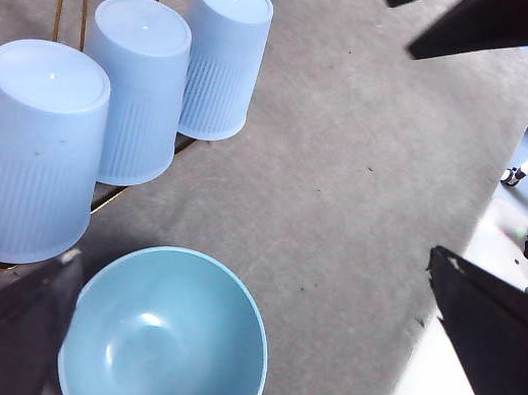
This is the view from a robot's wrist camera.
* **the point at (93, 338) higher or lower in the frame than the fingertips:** lower
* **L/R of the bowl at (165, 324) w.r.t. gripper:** left
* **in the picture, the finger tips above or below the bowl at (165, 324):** above
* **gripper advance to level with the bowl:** 15cm
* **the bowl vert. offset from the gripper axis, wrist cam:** 15cm down
